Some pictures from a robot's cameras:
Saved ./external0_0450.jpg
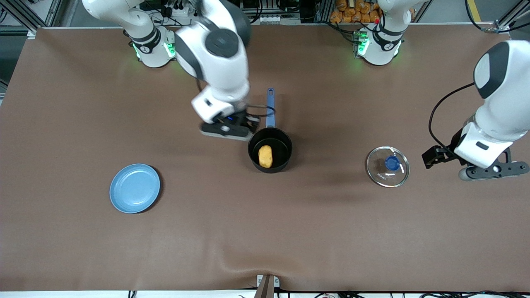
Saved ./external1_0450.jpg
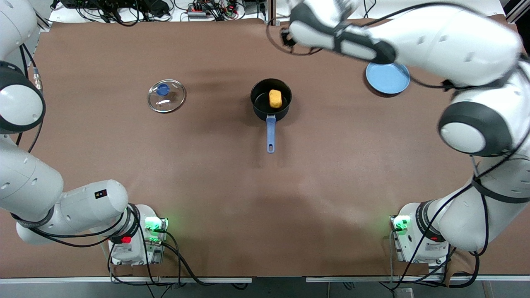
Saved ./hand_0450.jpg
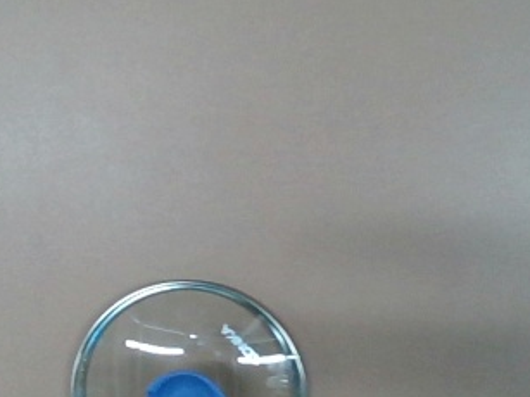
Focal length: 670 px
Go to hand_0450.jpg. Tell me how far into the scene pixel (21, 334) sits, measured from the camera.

481 millimetres.

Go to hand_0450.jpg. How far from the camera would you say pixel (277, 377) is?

490 millimetres.

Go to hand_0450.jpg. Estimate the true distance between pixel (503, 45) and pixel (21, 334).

406 millimetres.

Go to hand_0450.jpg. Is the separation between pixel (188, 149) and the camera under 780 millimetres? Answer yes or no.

Yes.

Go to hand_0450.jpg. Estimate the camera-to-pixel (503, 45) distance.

499 millimetres.

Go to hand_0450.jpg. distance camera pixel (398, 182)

495 millimetres.

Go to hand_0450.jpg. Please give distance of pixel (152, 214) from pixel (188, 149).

55 millimetres.

